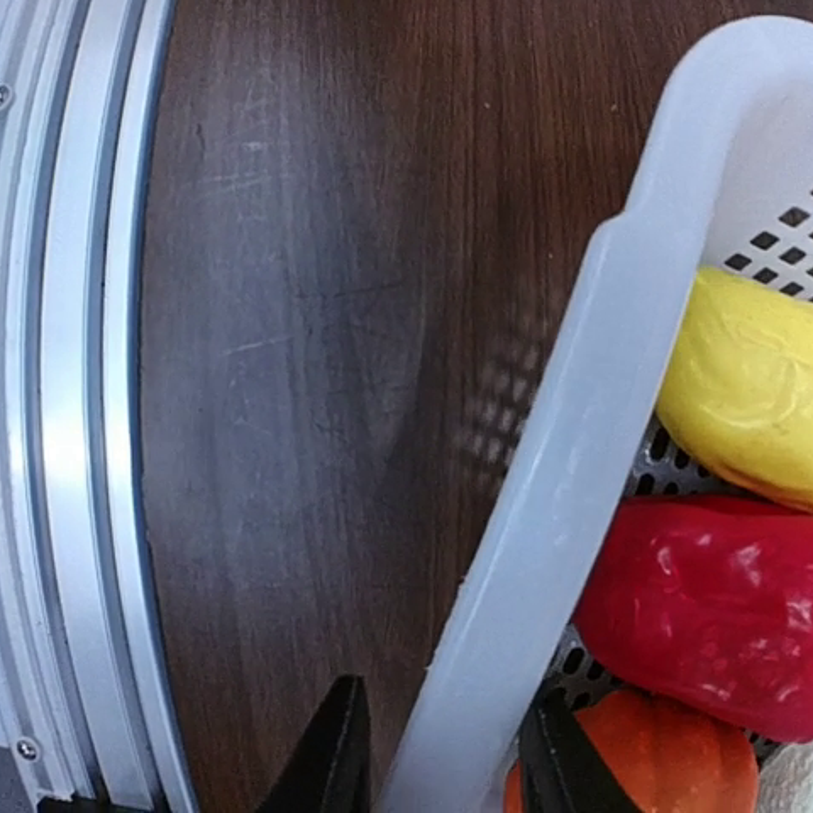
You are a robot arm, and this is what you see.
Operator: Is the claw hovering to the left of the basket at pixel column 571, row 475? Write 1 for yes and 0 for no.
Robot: 1
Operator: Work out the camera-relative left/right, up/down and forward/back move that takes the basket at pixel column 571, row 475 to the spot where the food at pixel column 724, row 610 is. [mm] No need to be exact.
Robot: right 50 mm, down 40 mm and forward 41 mm
